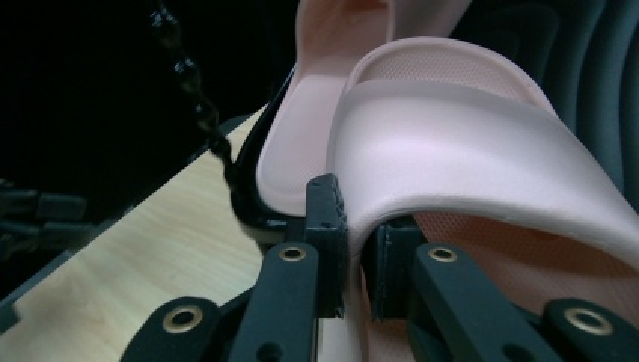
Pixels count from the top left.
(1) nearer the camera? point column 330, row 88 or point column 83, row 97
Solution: point column 330, row 88
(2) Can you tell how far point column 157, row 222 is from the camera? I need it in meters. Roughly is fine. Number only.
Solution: 0.44
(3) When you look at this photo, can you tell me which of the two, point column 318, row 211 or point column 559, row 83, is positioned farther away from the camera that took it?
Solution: point column 559, row 83
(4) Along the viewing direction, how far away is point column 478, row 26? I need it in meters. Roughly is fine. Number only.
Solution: 0.24
